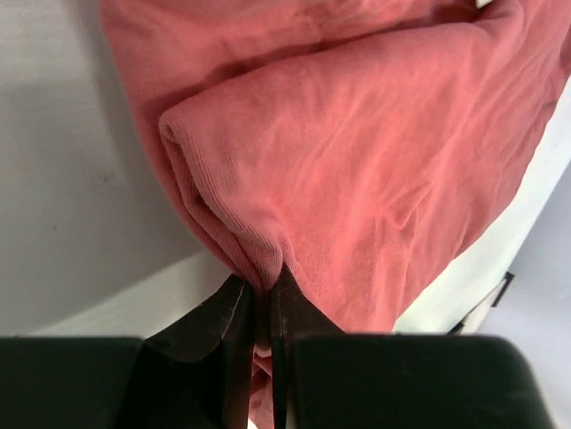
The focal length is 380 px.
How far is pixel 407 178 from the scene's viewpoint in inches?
7.91

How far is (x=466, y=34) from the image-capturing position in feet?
0.589

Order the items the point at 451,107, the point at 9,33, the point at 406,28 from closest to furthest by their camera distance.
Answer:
the point at 9,33
the point at 406,28
the point at 451,107

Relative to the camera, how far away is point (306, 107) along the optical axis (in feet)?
0.416

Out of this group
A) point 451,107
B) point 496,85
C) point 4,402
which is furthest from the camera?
point 496,85

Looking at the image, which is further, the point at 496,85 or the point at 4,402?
the point at 496,85

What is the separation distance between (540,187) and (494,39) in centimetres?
46.6

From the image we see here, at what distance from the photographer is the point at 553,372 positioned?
0.106 feet

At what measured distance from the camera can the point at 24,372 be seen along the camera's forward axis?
3.1cm

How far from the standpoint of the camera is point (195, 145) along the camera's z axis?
0.346 feet

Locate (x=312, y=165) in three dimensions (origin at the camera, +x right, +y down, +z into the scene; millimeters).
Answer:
(10, -18, 143)

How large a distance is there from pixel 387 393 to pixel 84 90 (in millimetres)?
98

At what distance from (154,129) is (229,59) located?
3.2 centimetres

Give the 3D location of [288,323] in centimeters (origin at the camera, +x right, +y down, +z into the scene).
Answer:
(0.1, 2.5, 8.7)

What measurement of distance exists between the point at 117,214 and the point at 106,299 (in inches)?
1.31

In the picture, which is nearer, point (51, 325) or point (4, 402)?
point (4, 402)

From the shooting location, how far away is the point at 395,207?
205 mm

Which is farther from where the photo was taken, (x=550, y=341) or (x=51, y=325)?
(x=550, y=341)

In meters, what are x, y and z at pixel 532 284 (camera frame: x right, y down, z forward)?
(0.520, 0.148, 0.798)

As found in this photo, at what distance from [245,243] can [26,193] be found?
60mm

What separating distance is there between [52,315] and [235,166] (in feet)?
0.246

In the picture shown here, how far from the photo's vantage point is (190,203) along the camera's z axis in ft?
0.371

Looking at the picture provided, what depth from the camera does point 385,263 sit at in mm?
215
